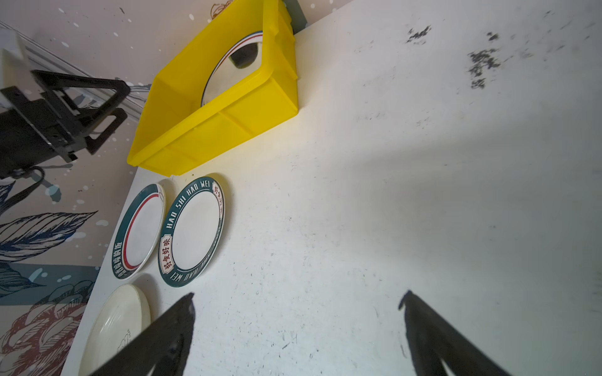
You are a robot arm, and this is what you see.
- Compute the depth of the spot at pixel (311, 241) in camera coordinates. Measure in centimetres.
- 25.8 centimetres
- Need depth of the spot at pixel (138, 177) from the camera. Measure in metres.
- 0.624 metres
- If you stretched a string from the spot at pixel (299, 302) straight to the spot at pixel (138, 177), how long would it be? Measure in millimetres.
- 630 millimetres
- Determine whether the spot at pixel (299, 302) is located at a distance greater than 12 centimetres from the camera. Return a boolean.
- true
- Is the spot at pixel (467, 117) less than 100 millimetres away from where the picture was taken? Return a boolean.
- false
